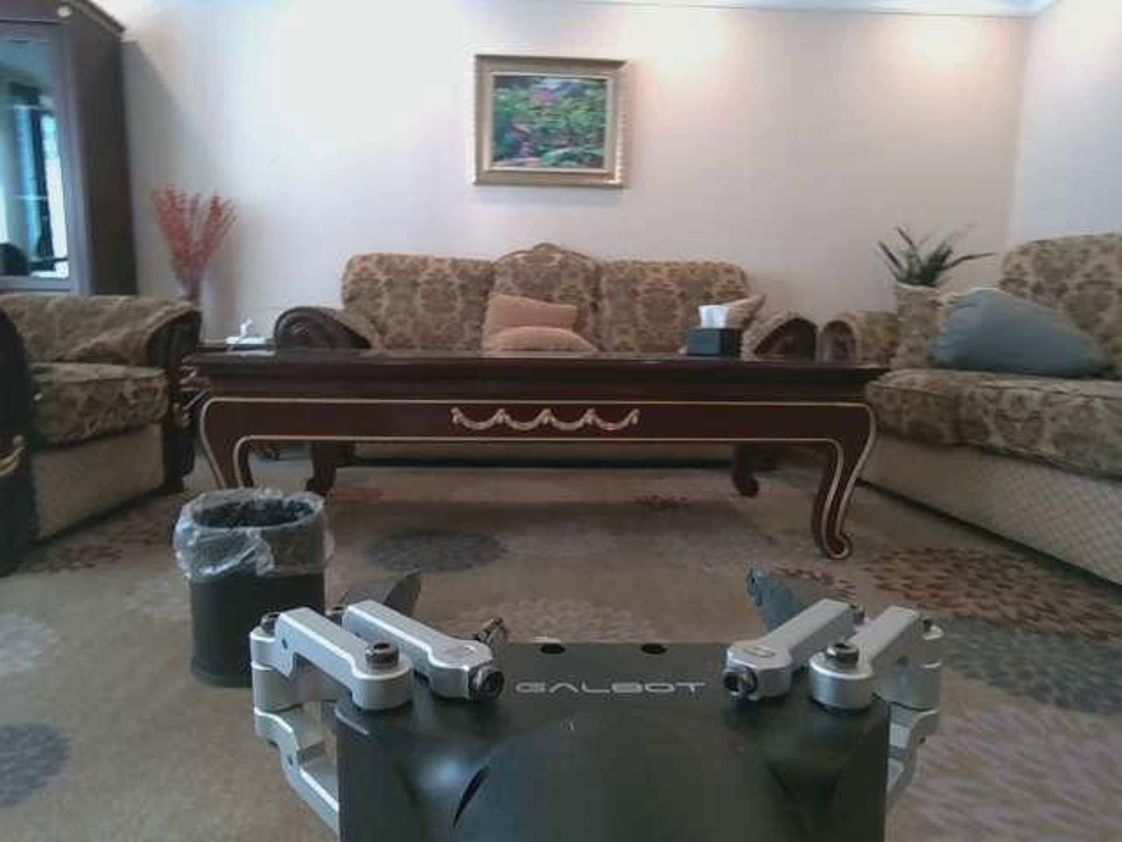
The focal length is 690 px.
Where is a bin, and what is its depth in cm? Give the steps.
Pixel: (255, 579)
Edges: (190, 594), (325, 574)
Span in the image = √((325 − 190)² + (594 − 574)²) = 136 px
Actual span ≈ 20.8 cm
Distance = focal length × actual span ÷ span in the image = 690 × 20.8 ÷ 136 = 105.5 cm
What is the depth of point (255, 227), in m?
3.611
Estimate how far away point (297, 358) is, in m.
1.574
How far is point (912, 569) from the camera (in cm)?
169.1
